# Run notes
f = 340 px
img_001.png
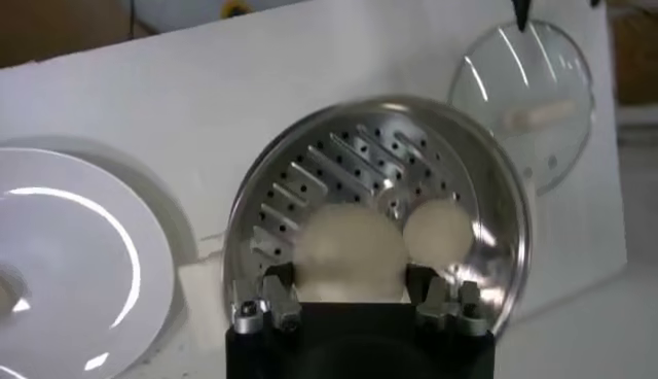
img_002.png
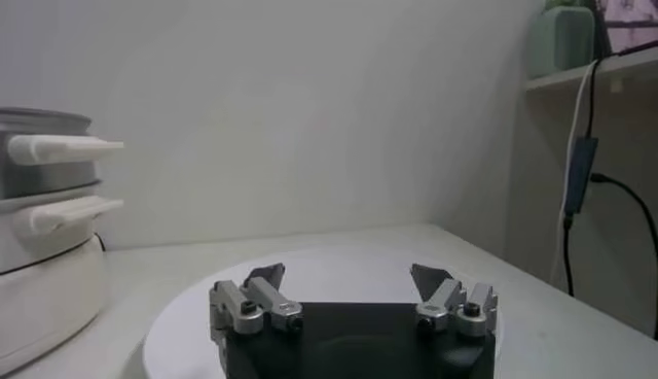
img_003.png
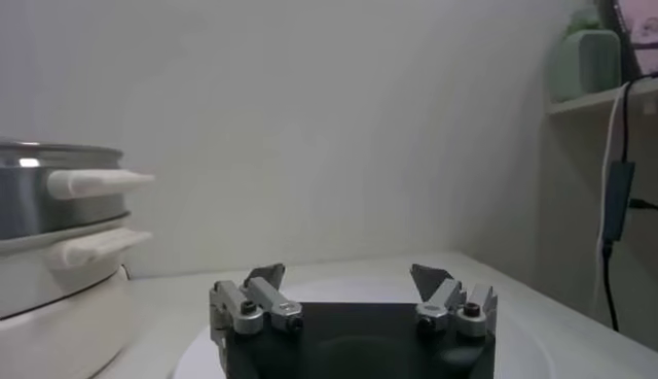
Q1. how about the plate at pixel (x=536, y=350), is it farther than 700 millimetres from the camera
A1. No

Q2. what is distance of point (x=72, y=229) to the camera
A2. The depth is 290 millimetres.

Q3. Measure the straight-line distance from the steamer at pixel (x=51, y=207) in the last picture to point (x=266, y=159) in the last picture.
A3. Around 384 millimetres.

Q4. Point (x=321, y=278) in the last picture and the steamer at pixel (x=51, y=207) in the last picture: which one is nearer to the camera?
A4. The steamer at pixel (x=51, y=207) in the last picture sits closer.

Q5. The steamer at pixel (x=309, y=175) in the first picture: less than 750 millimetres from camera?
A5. Yes

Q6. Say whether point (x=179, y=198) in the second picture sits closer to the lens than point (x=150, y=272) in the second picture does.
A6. No

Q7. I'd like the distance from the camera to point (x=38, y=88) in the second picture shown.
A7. About 578 millimetres.

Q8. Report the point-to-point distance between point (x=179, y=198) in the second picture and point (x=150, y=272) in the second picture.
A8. Estimated: 168 millimetres.

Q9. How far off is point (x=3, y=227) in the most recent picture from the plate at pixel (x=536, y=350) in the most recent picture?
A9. About 432 millimetres.

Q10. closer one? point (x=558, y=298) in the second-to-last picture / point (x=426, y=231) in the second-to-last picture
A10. Point (x=558, y=298) in the second-to-last picture is the nearer one.

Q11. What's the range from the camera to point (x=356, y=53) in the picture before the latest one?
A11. Its depth is about 644 millimetres.

